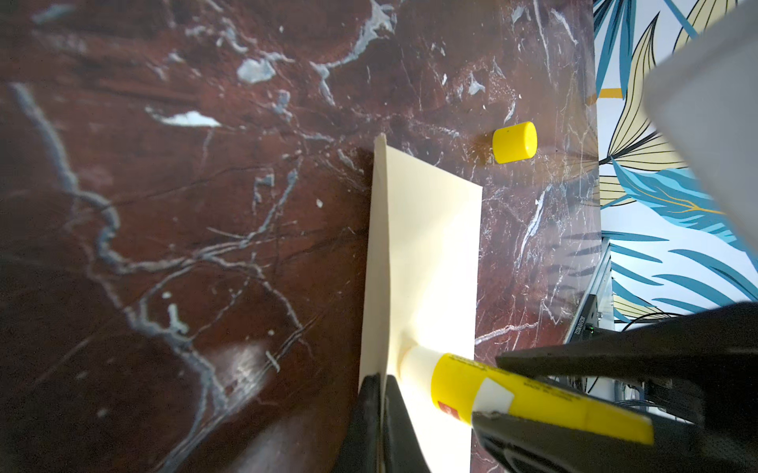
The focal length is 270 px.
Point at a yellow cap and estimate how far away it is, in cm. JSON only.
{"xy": [514, 142], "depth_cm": 19.9}
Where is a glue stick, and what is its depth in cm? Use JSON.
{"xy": [512, 393], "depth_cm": 9.9}
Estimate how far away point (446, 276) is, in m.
0.163
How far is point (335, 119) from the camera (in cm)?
11.3
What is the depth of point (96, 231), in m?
0.067
